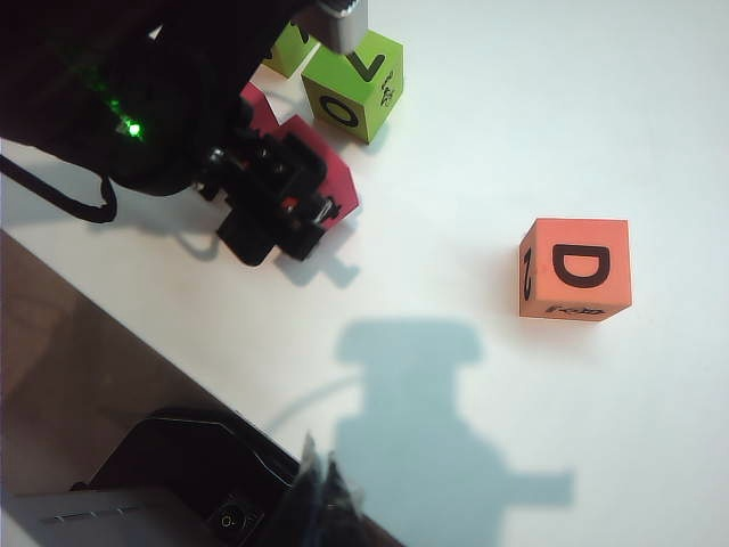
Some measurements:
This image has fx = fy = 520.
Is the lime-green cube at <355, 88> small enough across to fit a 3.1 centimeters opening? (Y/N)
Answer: N
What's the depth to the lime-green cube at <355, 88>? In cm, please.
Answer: approximately 33.5 centimeters
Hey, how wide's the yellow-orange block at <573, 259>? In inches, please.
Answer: approximately 2.5 inches
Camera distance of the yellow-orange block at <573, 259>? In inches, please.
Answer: approximately 11.6 inches
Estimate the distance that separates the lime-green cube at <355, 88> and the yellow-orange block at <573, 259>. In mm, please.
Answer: approximately 172 millimeters
